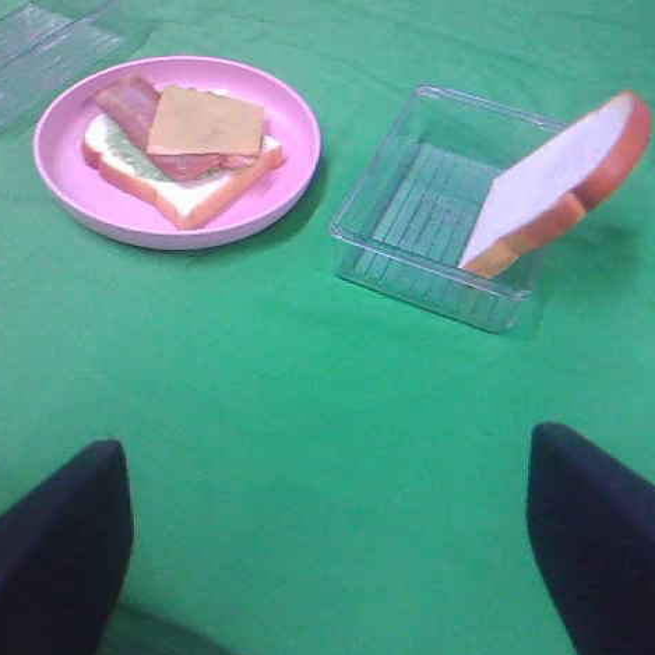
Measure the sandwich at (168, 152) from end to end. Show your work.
True span: about 13.3 cm
Edges: (85, 130), (260, 177)
Apparent span = sqrt((260 - 85)^2 + (177 - 130)^2) = 181 px
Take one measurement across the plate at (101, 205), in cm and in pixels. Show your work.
True span: about 20.1 cm
Edges: (34, 152), (319, 152)
Apparent span = 319 - 34 = 285 px
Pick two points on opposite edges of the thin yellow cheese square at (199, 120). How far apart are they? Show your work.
True span: about 8.1 cm
Edges: (154, 120), (263, 120)
Apparent span = 263 - 154 = 109 px
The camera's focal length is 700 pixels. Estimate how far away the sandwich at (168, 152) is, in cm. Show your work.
Distance from the camera = focal length * true span / apparent span = 700 * 13.3 / 181 = 51.4 cm
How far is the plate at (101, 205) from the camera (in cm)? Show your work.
Distance from the camera = focal length * true span / apparent span = 700 * 20.1 / 285 = 49.4 cm
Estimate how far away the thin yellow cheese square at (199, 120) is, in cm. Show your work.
Distance from the camera = focal length * true span / apparent span = 700 * 8.1 / 109 = 52.0 cm
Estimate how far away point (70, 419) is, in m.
0.392
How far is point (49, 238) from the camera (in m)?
0.478
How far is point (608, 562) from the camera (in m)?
0.093
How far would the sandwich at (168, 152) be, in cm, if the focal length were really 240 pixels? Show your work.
Distance from the camera = focal length * true span / apparent span = 240 * 13.3 / 181 = 17.6 cm
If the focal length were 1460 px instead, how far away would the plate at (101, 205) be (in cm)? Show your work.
Distance from the camera = focal length * true span / apparent span = 1460 * 20.1 / 285 = 103.0 cm
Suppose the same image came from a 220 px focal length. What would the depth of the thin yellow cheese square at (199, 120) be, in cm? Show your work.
Distance from the camera = focal length * true span / apparent span = 220 * 8.1 / 109 = 16.3 cm
